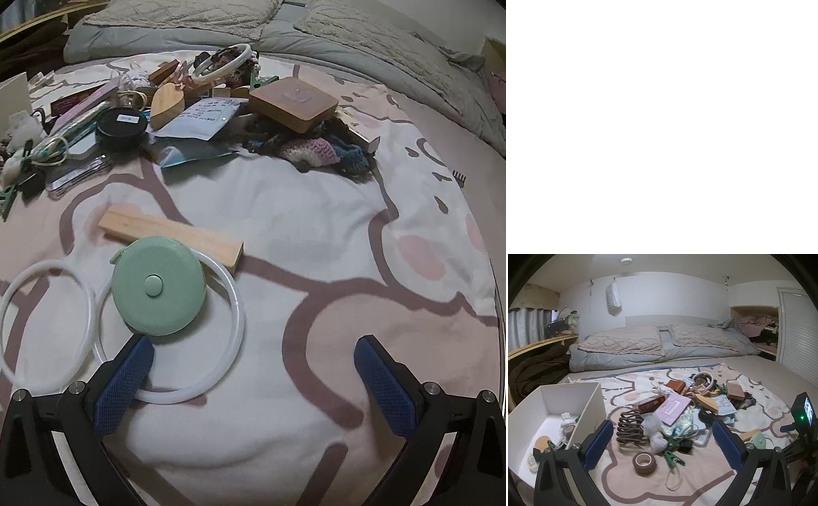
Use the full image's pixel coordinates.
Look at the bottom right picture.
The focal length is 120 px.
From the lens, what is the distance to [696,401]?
350 mm

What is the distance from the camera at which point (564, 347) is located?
0.634 metres

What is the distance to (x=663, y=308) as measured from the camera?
109.3 cm

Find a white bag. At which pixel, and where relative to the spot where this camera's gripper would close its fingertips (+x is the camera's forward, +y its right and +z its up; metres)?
(613, 297), offset (0.715, -0.464, 0.900)

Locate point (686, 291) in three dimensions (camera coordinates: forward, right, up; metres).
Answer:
(1.029, 0.287, 1.114)

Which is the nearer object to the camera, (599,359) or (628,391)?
(628,391)

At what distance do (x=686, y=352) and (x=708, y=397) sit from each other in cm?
66.6

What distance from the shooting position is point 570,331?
0.792 meters

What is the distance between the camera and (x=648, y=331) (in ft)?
3.240

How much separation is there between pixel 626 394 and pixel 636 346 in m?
0.531

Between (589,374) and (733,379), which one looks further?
(589,374)

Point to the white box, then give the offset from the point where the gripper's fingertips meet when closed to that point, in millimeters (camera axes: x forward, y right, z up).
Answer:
[566,401], offset (162, -308, -12)

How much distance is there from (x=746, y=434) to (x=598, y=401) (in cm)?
37.6

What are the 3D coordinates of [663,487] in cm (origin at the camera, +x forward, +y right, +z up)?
(15.0, 0.3, -17.2)

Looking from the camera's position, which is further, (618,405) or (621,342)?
(621,342)

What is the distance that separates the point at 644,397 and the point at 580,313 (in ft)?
4.170

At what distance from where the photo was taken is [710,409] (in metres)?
0.304

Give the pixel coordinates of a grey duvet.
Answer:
[616, 359]

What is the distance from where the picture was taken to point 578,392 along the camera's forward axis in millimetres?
293

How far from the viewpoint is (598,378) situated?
551 millimetres
